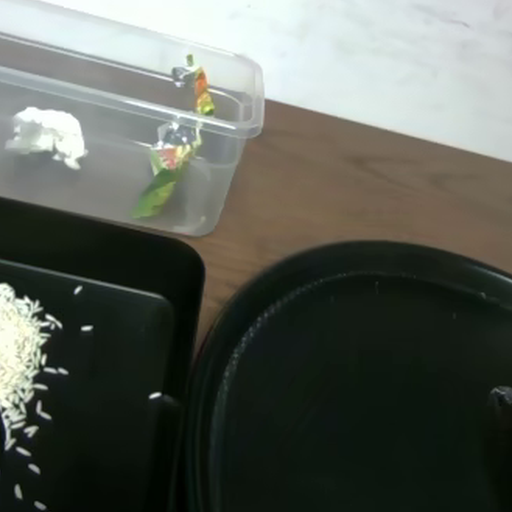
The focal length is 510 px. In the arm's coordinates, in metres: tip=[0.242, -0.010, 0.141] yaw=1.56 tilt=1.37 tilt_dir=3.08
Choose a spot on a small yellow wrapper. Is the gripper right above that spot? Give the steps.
Small yellow wrapper: at (168, 154)
Going straight down, the gripper lands: below the image
Gap right in the image: about -0.026 m
Gap up in the image: about 0.236 m
Image right, in the arm's axes = (cos(yaw), sin(yaw)) = (cos(1.56), sin(1.56)) = (0.011, 1.000)
Image up, in the arm's axes = (-sin(yaw), cos(yaw)) = (-1.000, 0.011)
Move = gap right * image right + gap up * image up = -0.026 * (0.011, 1.000) + 0.236 * (-1.000, 0.011) = (-0.236, -0.023) m
Target = tip + move = (0.242, -0.010) + (-0.236, -0.023) = (0.006, -0.033) m
Distance to move = sqrt((-0.236)^2 + (-0.023)^2) = 0.237 m
Lined up (within 0.02 m)? 0.237 >= 0.02, so no
